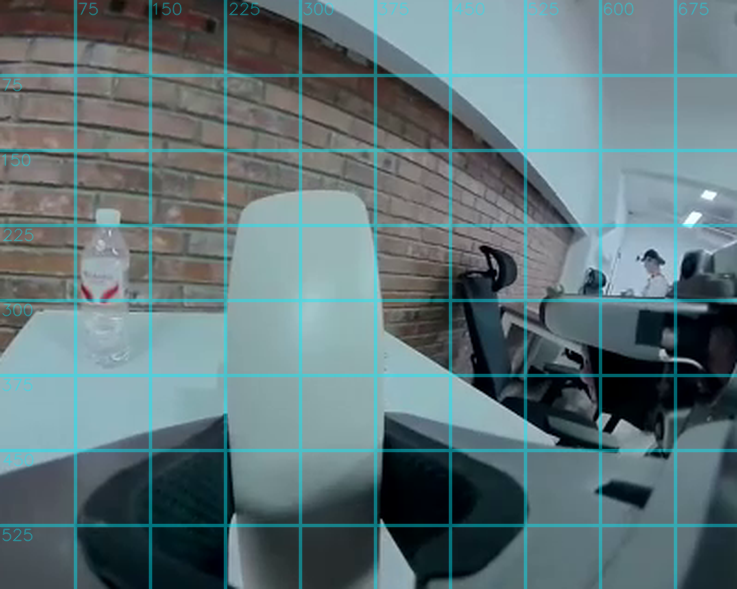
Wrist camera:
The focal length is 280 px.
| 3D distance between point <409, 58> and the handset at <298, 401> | 0.76 m |
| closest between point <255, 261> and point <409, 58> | point <255, 261> |
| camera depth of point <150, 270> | 0.45 m |
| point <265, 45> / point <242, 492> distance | 0.73 m |
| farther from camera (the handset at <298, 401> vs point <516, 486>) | the handset at <298, 401> |
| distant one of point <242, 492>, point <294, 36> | point <294, 36> |
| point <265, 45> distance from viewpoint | 0.45 m |
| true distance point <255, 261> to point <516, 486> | 0.09 m |
